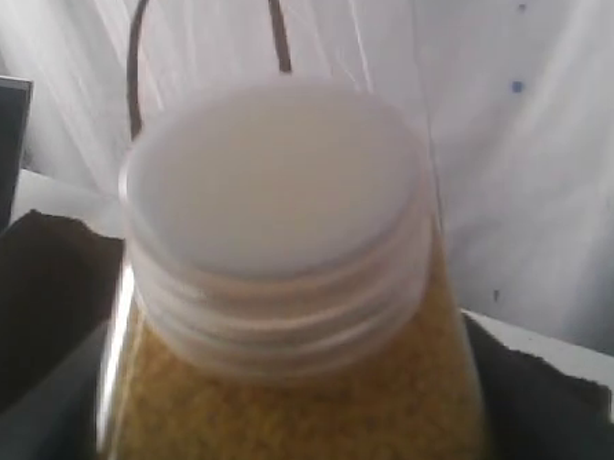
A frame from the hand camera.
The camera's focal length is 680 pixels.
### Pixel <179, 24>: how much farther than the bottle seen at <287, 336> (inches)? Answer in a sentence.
Pixel <179, 24> is 24.1 in farther back.

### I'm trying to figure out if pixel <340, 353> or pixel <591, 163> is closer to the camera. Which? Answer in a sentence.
Pixel <340, 353> is nearer.

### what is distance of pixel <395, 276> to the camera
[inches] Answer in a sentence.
The camera is 3.2 in from pixel <395, 276>.

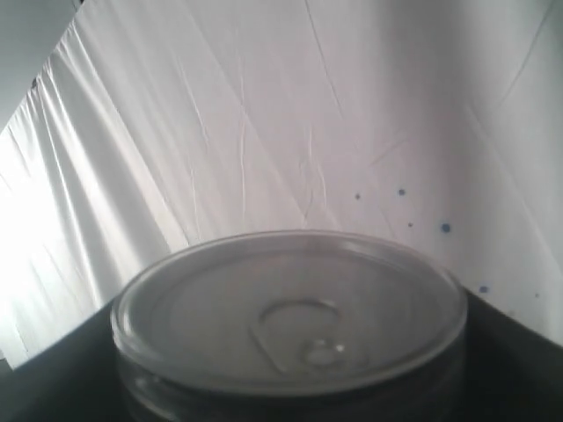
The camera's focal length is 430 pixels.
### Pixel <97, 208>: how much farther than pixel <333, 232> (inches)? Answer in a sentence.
Pixel <97, 208> is 12.2 in farther back.

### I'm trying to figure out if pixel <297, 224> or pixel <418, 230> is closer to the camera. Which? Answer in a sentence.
Pixel <418, 230> is nearer.

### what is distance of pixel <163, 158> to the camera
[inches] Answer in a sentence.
The camera is 27.6 in from pixel <163, 158>.

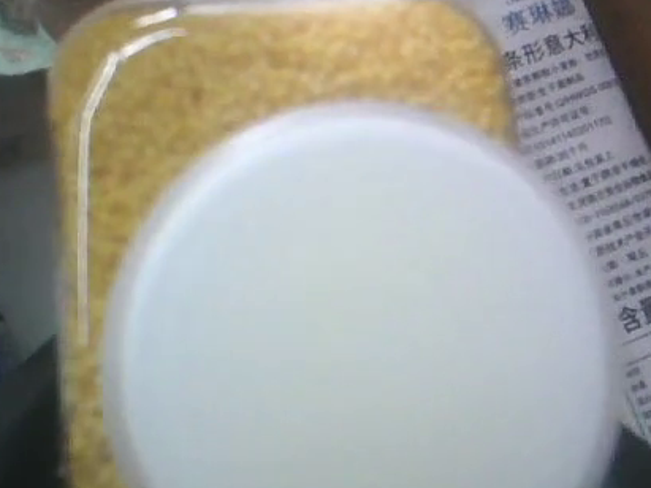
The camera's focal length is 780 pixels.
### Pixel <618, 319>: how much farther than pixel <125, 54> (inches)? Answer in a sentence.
Pixel <618, 319> is 4.6 in farther back.

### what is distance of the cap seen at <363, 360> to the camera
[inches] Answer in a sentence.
The camera is 2.6 in from the cap seen at <363, 360>.

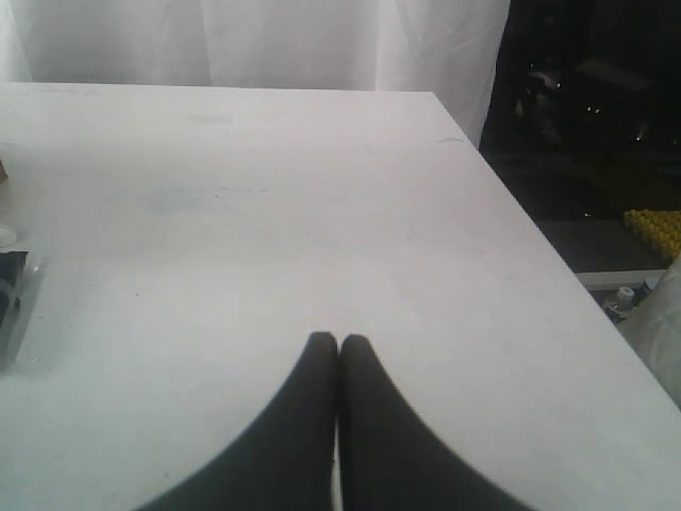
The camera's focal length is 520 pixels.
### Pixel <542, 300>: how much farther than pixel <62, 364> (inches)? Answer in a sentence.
Pixel <542, 300> is 2.7 in farther back.

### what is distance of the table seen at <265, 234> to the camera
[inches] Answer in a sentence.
The camera is 17.4 in from the table seen at <265, 234>.

